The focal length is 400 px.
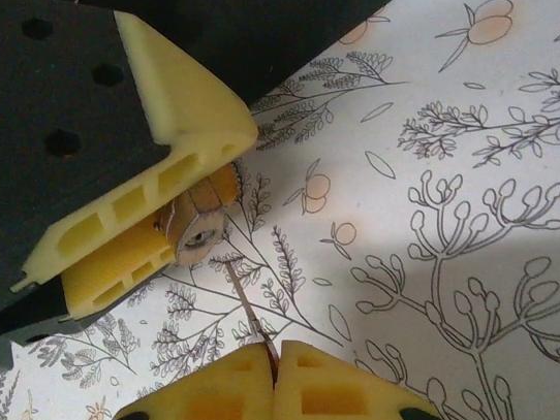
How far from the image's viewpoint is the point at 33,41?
7.6cm

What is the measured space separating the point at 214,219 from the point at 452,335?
0.063 m

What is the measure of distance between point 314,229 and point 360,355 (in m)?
0.040

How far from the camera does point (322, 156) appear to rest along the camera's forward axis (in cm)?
13.6

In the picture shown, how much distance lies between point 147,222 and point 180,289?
52 millimetres

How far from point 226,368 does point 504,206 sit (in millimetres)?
74

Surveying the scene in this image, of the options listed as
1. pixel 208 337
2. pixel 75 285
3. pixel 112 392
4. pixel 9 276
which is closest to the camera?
pixel 9 276

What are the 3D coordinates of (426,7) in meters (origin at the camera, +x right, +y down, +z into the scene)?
(0.047, -0.065, 0.130)

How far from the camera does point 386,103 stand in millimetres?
127

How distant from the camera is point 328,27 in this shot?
0.146 m

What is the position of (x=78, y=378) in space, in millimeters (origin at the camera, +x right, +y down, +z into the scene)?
(-93, 77, 181)

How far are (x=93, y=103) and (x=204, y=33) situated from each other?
0.091 metres

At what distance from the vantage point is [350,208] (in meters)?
0.123

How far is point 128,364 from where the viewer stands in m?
0.162

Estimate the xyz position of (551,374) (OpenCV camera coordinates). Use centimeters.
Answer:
(5.4, 3.3, 8.2)

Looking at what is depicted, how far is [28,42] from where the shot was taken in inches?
2.95

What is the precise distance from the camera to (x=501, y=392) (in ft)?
0.280

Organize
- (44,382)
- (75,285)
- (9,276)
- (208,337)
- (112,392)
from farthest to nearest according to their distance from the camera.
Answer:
(44,382) > (112,392) > (208,337) > (75,285) > (9,276)

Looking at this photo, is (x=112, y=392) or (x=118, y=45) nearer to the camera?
(x=118, y=45)

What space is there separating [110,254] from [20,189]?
50 mm

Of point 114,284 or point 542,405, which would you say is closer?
point 542,405

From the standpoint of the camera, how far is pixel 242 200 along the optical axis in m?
0.153

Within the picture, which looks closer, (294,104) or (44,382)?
(294,104)
